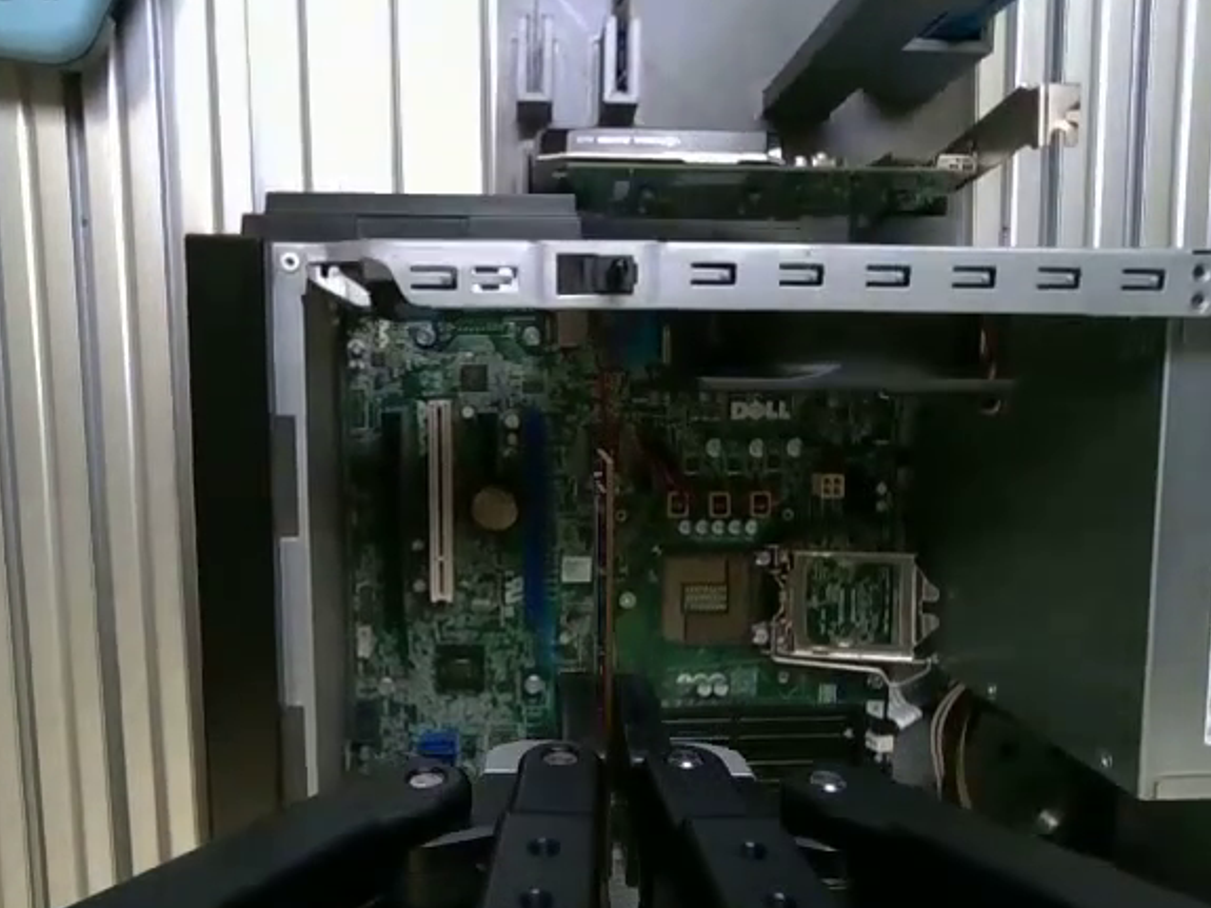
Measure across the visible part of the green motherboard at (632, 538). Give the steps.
True span: about 24.6 cm
Endpoints: (349, 543), (901, 535)
Span in the image = sqrt((901 - 349)^2 + (543 - 535)^2) = 552 px
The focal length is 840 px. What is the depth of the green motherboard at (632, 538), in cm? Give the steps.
Distance = focal length * true span / span in the image = 840 * 24.6 / 552 = 37.4 cm
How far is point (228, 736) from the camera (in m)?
0.21
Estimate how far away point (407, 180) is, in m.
0.36
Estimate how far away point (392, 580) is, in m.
0.37
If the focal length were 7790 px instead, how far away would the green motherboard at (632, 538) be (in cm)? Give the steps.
Distance = focal length * true span / span in the image = 7790 * 24.6 / 552 = 347.2 cm
